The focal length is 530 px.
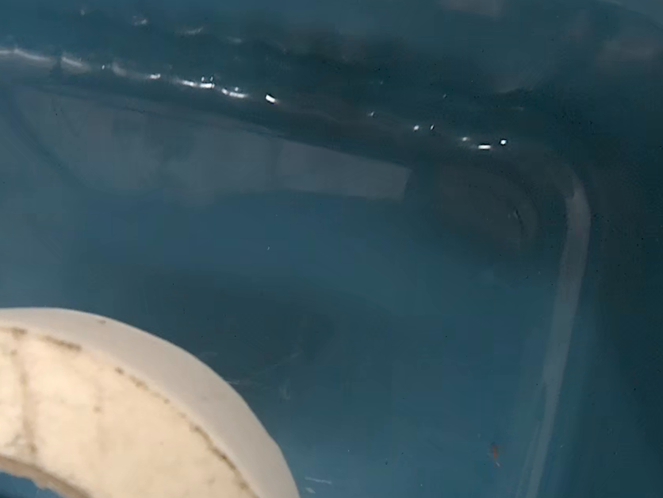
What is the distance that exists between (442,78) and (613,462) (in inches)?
4.93

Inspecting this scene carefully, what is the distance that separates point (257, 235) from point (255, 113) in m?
0.04

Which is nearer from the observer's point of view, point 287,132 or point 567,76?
point 567,76

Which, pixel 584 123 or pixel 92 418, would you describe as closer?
pixel 92 418

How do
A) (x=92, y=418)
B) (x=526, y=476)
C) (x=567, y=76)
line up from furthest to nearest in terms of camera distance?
(x=526, y=476), (x=567, y=76), (x=92, y=418)

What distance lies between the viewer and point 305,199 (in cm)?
21.4

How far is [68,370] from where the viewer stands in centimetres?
6.9

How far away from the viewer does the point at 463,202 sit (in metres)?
0.21

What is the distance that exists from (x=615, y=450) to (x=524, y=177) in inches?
3.64

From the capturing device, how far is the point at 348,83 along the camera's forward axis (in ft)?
0.67

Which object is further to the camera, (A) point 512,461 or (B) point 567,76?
(A) point 512,461

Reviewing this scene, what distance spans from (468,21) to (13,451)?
0.505 ft

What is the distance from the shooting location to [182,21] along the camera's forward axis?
0.19 meters

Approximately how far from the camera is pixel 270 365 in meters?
0.21

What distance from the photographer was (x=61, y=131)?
8.60 inches

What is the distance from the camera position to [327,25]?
0.18 m

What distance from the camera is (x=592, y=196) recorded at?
0.690ft

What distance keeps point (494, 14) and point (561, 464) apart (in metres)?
0.14

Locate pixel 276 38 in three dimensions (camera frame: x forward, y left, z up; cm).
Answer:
(19.1, 2.0, 6.5)

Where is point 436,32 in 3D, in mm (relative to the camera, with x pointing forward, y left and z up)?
(173, -29, 58)

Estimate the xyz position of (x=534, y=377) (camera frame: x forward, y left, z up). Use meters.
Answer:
(0.208, -0.073, -0.046)

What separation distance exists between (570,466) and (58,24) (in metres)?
0.24

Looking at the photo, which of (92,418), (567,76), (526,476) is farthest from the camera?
(526,476)
